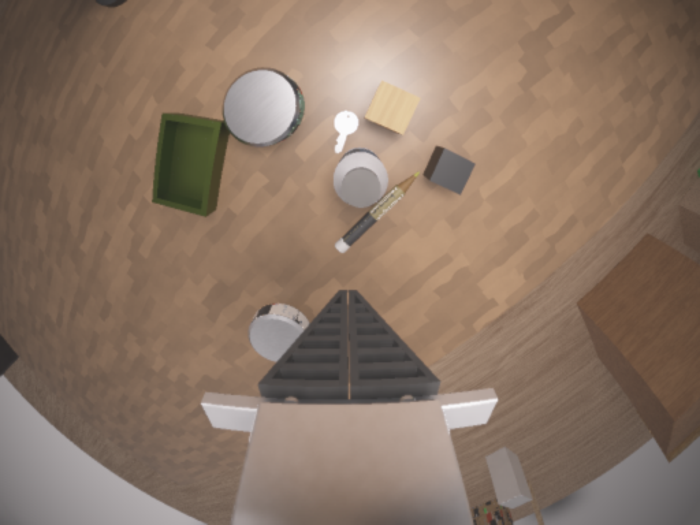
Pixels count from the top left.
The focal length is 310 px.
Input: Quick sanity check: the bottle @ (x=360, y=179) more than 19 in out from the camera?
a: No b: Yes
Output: a
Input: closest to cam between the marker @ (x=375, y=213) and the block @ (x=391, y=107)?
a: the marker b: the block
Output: b
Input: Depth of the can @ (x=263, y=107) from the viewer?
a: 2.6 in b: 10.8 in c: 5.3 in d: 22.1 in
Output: b
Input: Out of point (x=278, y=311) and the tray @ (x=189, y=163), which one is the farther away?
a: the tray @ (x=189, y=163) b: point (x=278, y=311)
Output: b
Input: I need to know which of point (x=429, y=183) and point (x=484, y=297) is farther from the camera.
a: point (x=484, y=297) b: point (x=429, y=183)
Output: a
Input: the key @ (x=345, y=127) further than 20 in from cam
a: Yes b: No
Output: b
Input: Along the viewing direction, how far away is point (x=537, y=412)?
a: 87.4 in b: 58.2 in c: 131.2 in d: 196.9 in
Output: b
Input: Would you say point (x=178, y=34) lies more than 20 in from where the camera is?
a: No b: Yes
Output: a
